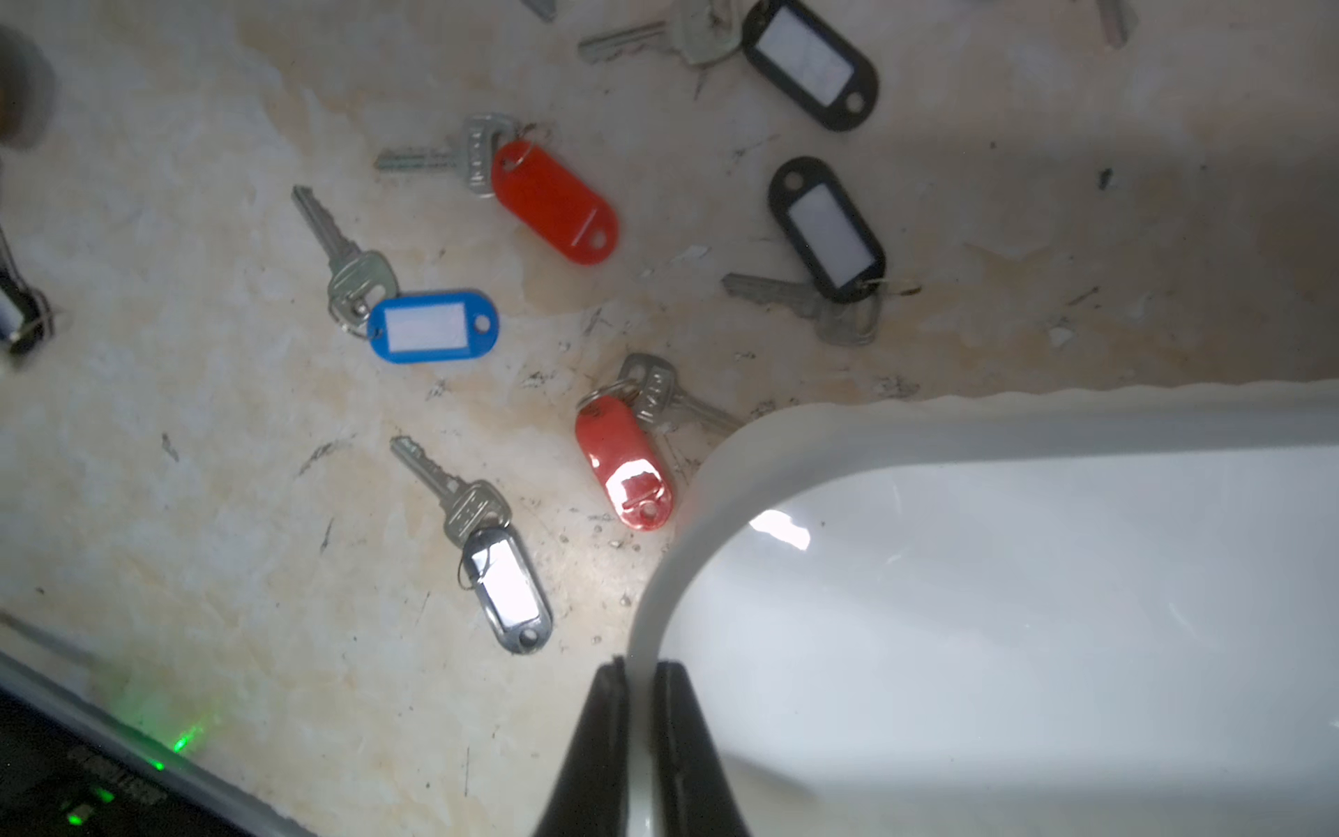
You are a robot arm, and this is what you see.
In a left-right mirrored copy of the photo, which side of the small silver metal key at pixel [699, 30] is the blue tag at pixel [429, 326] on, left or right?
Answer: right
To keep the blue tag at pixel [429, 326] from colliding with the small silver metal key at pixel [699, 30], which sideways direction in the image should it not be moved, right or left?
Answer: right
